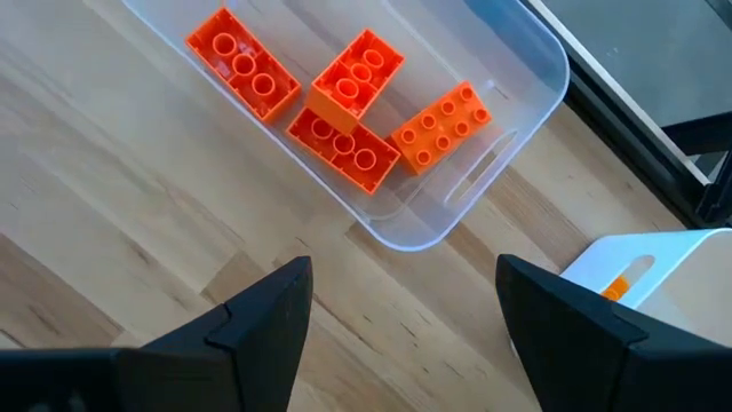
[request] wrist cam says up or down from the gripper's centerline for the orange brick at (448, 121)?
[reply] up
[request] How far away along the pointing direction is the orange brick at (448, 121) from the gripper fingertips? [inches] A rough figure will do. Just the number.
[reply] 6
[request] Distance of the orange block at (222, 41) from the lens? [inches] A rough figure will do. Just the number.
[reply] 9
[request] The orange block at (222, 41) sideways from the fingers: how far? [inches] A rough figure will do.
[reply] 4 to the left
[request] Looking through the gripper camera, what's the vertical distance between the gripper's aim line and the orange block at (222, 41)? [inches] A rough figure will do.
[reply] 3 up
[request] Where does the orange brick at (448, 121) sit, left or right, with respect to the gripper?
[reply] right
